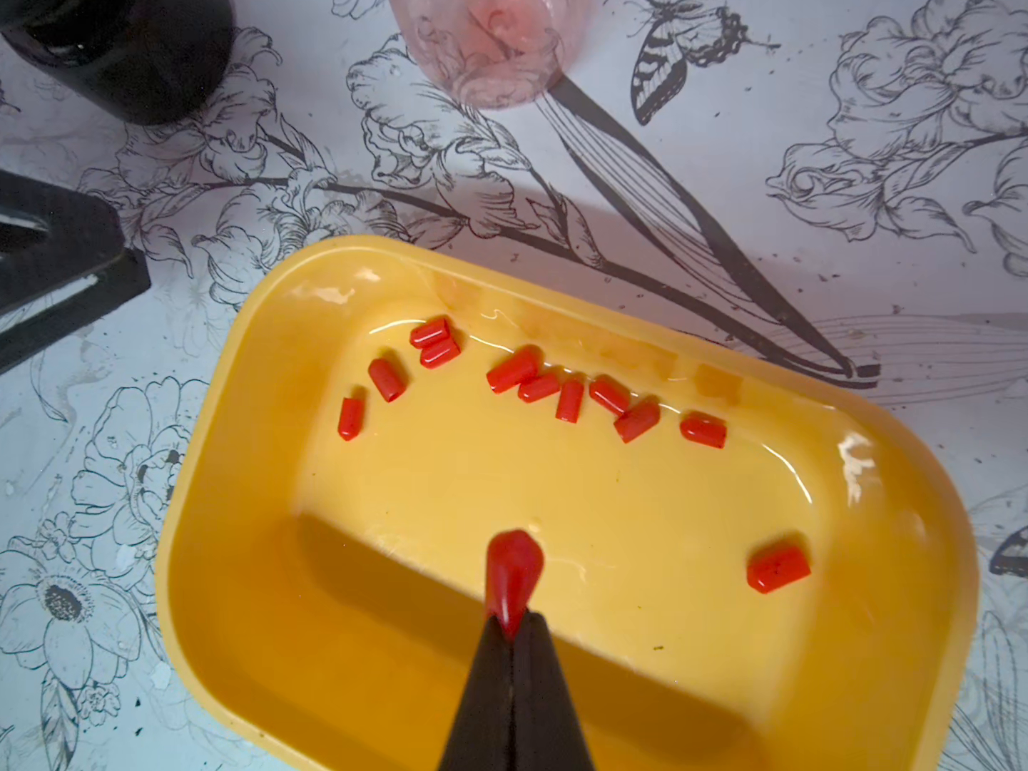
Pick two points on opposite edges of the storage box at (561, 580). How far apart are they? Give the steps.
Physical size ≈ 24.6 cm
Edges: (187, 459), (954, 708)
Apparent size = √((954 - 187)² + (708 - 459)²) = 806 px
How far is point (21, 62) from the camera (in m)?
0.28
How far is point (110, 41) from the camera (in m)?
0.21
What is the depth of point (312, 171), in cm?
24.8
